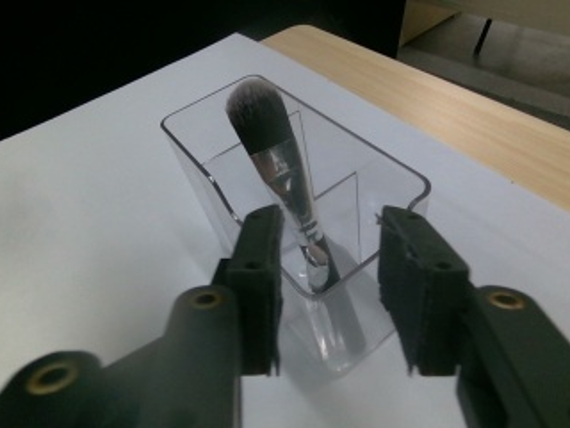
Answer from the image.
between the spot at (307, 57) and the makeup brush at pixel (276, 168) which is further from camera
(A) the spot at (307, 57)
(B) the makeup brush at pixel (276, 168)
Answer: A
